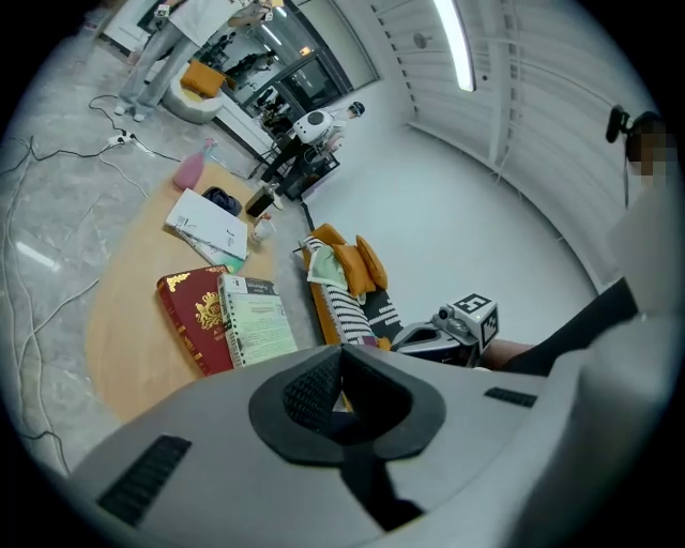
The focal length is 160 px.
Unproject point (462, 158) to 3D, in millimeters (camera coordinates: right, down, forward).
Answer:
(1827, -1639, 1782)

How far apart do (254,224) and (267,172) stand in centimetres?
183.1

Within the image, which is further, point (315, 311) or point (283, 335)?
point (315, 311)

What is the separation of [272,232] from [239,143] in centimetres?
269.7

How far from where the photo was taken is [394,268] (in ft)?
5.922

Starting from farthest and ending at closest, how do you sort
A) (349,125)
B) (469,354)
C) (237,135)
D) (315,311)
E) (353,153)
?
(353,153)
(349,125)
(237,135)
(315,311)
(469,354)

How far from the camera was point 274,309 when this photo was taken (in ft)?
1.357

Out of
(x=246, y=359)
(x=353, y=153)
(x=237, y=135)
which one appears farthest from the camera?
(x=353, y=153)

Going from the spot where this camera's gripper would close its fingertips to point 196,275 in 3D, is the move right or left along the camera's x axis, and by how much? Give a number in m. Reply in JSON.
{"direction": "left", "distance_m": 0.327}

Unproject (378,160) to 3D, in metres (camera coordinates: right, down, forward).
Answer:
(0.692, -1.969, 2.559)

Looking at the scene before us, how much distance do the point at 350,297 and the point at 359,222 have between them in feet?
4.106

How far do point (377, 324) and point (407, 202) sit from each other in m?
1.631

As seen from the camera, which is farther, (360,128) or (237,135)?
(360,128)

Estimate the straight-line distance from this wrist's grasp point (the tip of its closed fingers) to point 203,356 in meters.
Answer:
0.306

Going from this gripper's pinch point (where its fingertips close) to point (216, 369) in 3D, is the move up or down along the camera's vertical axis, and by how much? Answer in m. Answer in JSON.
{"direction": "down", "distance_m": 0.138}

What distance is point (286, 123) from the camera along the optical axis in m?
2.203

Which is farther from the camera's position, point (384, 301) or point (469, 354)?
point (384, 301)

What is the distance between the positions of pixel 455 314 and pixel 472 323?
0.134ft

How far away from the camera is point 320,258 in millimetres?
1437

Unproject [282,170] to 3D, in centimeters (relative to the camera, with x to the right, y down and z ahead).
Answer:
(-92.4, -157.1, 227.4)

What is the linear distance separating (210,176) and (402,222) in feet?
6.536

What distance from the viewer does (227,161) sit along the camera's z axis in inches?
59.41

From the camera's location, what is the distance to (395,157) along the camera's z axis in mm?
2397

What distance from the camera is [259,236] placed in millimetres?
590

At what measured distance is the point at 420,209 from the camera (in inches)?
74.87

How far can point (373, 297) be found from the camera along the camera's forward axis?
5.559 ft

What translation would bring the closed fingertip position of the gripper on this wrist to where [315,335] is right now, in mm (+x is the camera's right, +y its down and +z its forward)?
(-226, 533, 1241)
